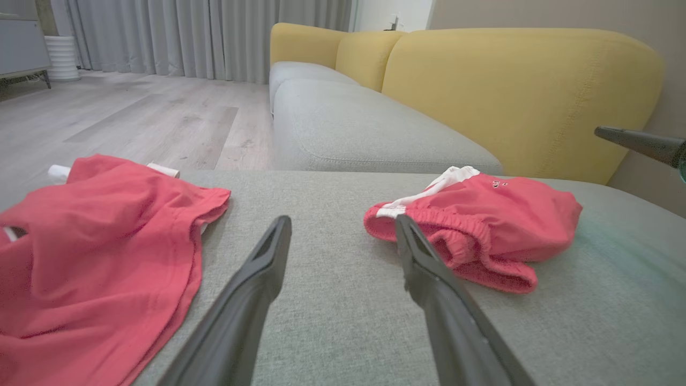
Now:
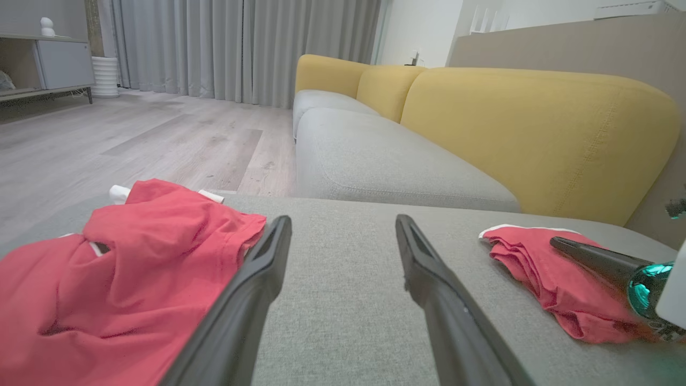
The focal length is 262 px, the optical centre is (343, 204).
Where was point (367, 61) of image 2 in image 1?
[345, 28]
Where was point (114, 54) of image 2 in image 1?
[70, 33]
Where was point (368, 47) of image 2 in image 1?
[346, 14]
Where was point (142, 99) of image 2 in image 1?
[106, 81]
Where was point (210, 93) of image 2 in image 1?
[179, 70]
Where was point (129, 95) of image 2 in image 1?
[92, 77]
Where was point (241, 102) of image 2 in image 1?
[213, 78]
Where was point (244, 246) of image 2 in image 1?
[198, 222]
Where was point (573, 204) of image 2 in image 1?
[557, 165]
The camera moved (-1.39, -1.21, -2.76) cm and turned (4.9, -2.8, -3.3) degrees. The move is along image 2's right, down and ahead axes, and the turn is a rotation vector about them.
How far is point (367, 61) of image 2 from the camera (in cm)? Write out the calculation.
In image 1: (345, 28)
Lens distortion: small
With the camera's turn undone = (345, 28) rotated by (-4.9, 2.8, 3.3) degrees = (366, 59)
Disparity in y = 59 - 61 = -2 px, too small to triangulate
Estimated depth ≈ 339.4 cm
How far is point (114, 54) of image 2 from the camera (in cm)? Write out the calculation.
In image 1: (70, 33)
Lens distortion: too large to triangulate
Estimated depth ≈ 276.5 cm
